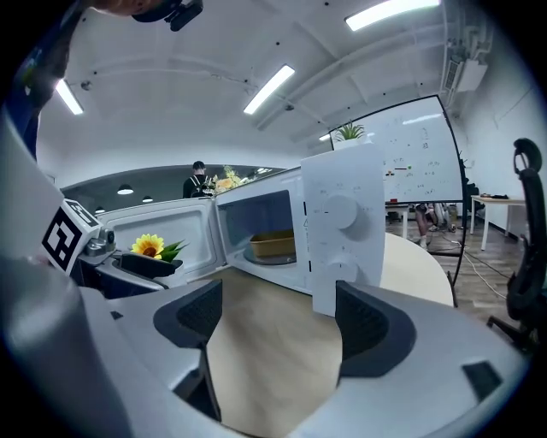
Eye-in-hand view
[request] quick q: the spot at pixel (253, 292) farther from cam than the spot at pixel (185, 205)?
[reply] no
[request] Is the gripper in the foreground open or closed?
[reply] It is open.
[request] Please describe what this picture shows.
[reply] A wide-angle view from a gripper shows a white microwave with its door open on a table, with a sunflower to the left and a whiteboard and a black chair in the room to the right.
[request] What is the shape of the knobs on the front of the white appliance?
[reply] They are round.
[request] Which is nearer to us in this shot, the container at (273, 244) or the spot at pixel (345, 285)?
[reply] The spot at pixel (345, 285) is in front.
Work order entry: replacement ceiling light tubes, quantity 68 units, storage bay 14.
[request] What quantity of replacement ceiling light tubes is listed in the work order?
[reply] The work order lists 68 units.
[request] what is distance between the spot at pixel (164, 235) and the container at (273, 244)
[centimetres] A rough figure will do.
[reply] approx 32 centimeters
